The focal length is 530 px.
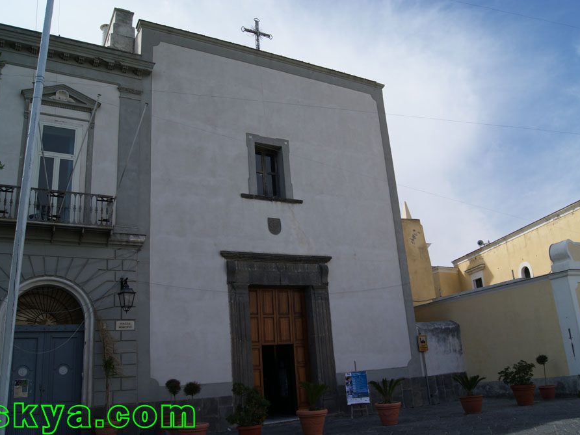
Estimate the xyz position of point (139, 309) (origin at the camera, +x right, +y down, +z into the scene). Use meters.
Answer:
(-3.15, 1.93, 11.15)

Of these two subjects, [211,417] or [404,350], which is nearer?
[211,417]

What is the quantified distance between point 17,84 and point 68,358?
19.0ft

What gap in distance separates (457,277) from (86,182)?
24167 millimetres

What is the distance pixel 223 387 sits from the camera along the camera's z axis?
1161 cm

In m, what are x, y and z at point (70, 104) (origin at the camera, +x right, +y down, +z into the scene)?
(-4.81, -2.48, 11.70)

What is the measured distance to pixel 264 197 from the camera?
1356cm

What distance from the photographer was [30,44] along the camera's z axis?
11.4m

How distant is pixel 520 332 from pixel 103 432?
10.9 meters

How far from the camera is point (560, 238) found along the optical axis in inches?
889

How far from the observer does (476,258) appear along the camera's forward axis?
95.0 ft

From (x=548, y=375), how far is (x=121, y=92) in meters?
12.9

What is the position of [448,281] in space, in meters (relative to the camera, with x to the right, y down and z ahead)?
(9.00, 3.66, 30.04)

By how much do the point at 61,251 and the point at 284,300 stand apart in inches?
214

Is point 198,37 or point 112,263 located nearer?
point 112,263

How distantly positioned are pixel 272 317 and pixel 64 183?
5.71m

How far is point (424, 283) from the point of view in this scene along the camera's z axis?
2224cm

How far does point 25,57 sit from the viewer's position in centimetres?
1148

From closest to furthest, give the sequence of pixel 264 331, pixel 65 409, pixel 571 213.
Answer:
1. pixel 65 409
2. pixel 264 331
3. pixel 571 213

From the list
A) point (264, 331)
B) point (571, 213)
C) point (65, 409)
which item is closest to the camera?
point (65, 409)

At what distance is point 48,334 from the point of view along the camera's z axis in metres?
10.4

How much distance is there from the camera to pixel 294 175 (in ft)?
47.1

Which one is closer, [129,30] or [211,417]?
[211,417]
